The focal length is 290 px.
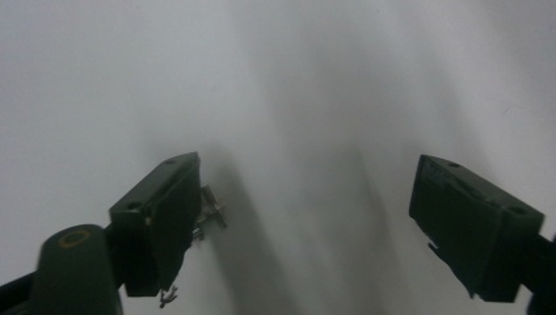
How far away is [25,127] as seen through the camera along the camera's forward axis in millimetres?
111

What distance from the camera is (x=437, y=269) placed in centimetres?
11.9

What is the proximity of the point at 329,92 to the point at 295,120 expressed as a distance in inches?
0.75

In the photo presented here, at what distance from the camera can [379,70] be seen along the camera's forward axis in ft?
0.40

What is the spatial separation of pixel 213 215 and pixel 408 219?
81mm

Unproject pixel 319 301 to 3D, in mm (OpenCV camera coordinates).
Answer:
(17, 58, 115)

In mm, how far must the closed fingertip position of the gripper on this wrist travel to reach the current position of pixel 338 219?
26

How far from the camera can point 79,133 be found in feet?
0.37

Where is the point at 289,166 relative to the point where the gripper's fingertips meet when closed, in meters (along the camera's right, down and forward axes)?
(-0.004, -0.003, 0.005)

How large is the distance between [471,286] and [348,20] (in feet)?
0.35

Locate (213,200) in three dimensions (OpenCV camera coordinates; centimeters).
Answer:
(-2.6, 1.7, 11.4)

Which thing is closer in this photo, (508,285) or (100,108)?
(508,285)

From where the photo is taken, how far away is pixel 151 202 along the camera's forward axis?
0.06 meters

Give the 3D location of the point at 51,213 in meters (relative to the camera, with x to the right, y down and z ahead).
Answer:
(-0.088, 0.022, 0.110)

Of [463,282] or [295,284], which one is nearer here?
[463,282]

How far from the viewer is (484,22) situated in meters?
0.13

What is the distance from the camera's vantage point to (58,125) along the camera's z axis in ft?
0.37

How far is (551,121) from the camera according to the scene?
12.8 cm

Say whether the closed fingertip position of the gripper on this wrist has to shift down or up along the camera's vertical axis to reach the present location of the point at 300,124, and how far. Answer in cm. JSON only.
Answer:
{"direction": "up", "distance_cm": 2.0}

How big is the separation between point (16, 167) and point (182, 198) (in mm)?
82

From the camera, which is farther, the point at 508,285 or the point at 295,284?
the point at 295,284

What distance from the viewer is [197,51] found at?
118 millimetres

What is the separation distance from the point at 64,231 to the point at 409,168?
119 millimetres

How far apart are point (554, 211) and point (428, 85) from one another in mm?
78

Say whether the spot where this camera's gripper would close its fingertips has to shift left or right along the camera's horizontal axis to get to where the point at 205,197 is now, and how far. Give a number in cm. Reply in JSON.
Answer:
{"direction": "left", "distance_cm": 3.8}
